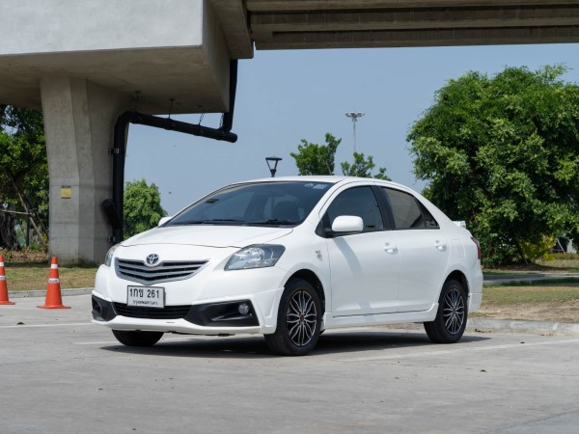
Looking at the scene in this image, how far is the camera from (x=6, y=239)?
2064 inches

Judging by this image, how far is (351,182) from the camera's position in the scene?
11.2 m

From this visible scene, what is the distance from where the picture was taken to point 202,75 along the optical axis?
108 feet

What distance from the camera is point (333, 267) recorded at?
10.3 metres

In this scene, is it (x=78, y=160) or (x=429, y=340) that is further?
(x=78, y=160)

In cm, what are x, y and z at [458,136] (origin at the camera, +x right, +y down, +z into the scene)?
(834, -397, 5366)

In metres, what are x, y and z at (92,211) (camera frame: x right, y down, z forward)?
(-6.33, -0.17, 34.94)

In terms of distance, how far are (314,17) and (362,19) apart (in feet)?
5.07

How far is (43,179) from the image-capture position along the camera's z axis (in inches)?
2250

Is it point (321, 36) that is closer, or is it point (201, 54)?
point (201, 54)

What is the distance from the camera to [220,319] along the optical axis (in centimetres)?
942

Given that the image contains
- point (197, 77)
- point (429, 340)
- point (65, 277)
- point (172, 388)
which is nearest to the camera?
point (172, 388)

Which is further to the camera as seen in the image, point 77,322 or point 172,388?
point 77,322

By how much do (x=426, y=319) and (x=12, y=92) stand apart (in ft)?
89.3

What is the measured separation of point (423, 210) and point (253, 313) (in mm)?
3261

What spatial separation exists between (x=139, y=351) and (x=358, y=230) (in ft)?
7.83

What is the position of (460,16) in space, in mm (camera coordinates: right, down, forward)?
(5483, -6410, 34875)

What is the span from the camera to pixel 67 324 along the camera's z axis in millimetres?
13820

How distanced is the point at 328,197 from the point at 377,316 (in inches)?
51.5

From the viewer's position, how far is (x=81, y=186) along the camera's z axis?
3456 cm

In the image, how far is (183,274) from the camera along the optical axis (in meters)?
9.50

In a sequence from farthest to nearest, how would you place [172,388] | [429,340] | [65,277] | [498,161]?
[498,161] → [65,277] → [429,340] → [172,388]

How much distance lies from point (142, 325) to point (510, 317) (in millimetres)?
7240
